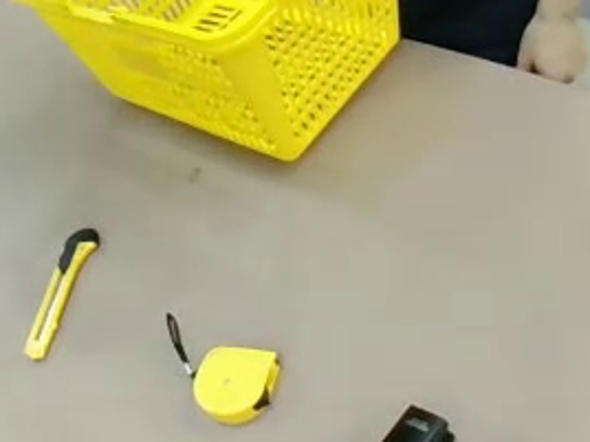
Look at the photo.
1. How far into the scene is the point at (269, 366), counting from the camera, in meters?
The depth is 0.593 m.
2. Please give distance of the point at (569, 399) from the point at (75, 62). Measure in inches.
Estimated: 28.7 in.
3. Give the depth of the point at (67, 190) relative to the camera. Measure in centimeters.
Approximately 82.5 cm.
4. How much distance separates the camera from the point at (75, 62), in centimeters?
About 97.8 cm.
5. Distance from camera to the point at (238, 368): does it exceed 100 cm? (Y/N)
N
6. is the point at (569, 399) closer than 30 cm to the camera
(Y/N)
N
